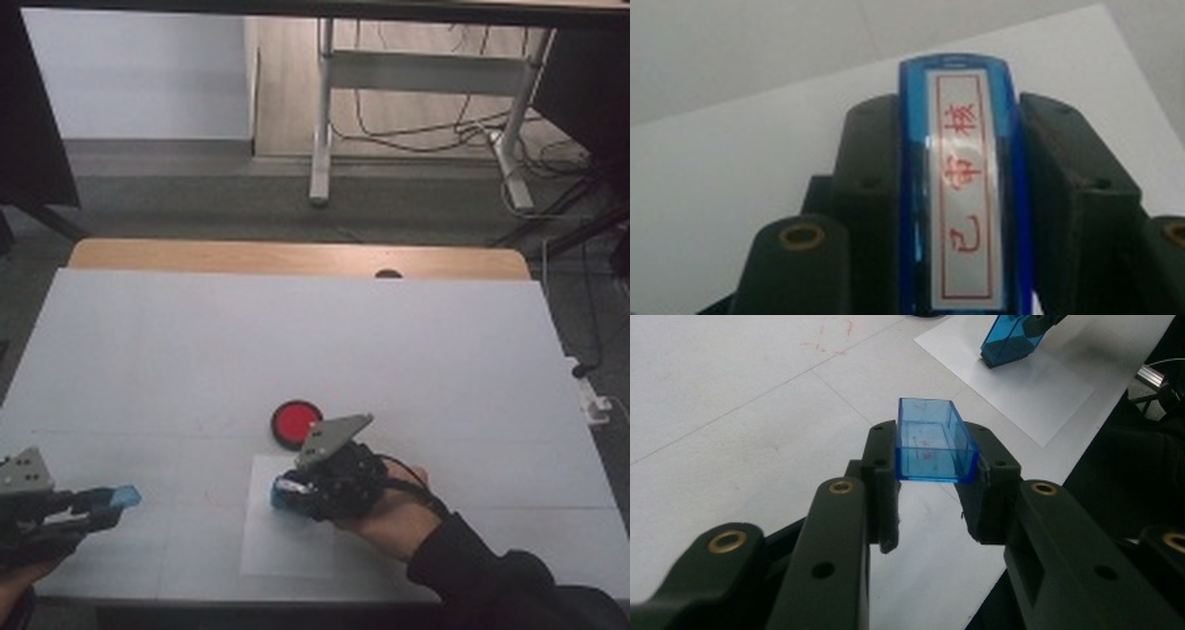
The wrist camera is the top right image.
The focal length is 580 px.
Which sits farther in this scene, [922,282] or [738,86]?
[738,86]

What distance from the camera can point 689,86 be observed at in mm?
159

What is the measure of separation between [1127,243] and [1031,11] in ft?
0.346

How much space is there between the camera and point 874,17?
0.543 ft

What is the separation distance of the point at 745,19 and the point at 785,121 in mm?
36

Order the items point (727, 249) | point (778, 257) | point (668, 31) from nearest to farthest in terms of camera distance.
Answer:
point (778, 257) < point (727, 249) < point (668, 31)

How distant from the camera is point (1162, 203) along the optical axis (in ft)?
0.469

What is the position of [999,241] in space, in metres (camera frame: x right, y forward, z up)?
(0.013, 0.081, -0.012)

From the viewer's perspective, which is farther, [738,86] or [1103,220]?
[738,86]

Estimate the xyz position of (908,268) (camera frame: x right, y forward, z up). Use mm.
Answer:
(0, 82, -15)

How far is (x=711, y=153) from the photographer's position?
15.1 cm

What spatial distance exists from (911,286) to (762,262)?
0.96 inches

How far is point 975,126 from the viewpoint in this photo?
8.6 cm

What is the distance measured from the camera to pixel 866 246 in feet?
0.248

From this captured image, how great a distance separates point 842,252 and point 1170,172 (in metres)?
0.108

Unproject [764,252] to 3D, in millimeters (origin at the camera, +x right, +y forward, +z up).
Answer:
(-16, 67, -11)

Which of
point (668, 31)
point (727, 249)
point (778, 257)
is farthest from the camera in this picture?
point (668, 31)

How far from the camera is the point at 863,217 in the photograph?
0.075m

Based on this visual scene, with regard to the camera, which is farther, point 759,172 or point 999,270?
point 759,172

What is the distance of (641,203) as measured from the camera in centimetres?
14.7

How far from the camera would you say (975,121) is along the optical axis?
8.6 cm

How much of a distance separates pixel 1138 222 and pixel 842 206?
0.038 m
